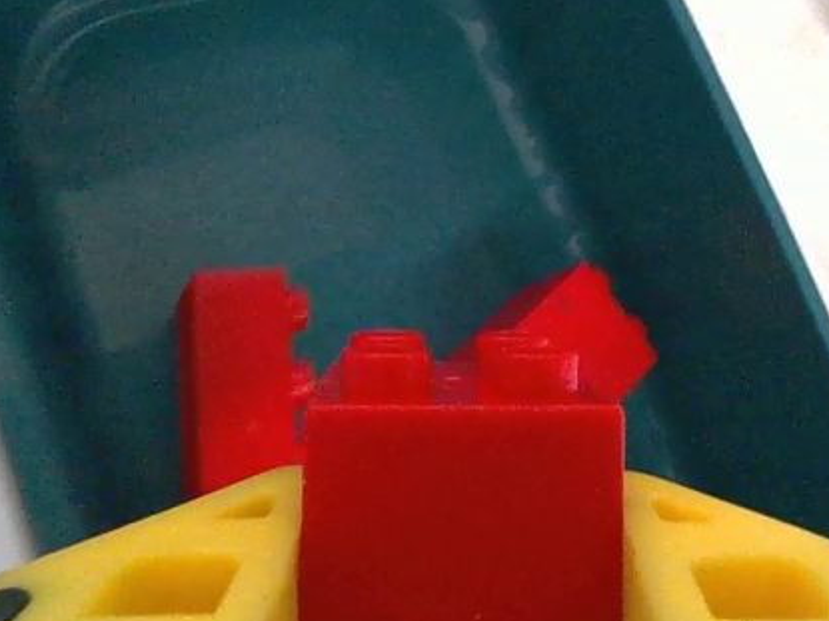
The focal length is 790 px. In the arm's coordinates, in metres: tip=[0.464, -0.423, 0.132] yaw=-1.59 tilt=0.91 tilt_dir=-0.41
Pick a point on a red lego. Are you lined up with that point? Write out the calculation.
Red lego: at (462, 530)
Where the gripper would land if lowered straight down: (460, 512)
Gap right in the image ≈ -0.010 m
Gap up in the image ≈ -0.001 m
Image right, in the arm's axes = (cos(yaw), sin(yaw)) = (cos(-1.59), sin(-1.59)) = (-0.019, -1.000)
Image up, in the arm's axes = (-sin(yaw), cos(yaw)) = (1.000, -0.019)
Move = gap right · image right + gap up · image up = -0.010 · (-0.019, -1.000) + (-0.001) · (1.000, -0.019) = (-0.001, 0.010) m
Goal = tip + move = (0.464, -0.423) + (-0.001, 0.010) = (0.463, -0.413) m
Length of the move = √((-0.001)² + 0.010²) = 0.010 m
Lined up (within 0.02 m)? 0.010 < 0.02, so yes
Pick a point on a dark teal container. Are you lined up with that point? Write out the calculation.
Dark teal container: at (708, 200)
Where the gripper would land if lowered straight down: (460, 512)
Gap right in the image ≈ 0.095 m
Gap up in the image ≈ 0.077 m
Image right, in the arm's axes = (cos(yaw), sin(yaw)) = (cos(-1.59), sin(-1.59)) = (-0.019, -1.000)
Image up, in the arm's axes = (-sin(yaw), cos(yaw)) = (1.000, -0.019)
Move = gap right · image right + gap up · image up = 0.095 · (-0.019, -1.000) + 0.077 · (1.000, -0.019) = (0.075, -0.096) m
Goal = tip + move = (0.464, -0.423) + (0.075, -0.096) = (0.539, -0.519) m
Length of the move = √(0.075² + (-0.096)²) = 0.122 m
Lined up (within 0.02 m)? 0.122 ≥ 0.02, so no
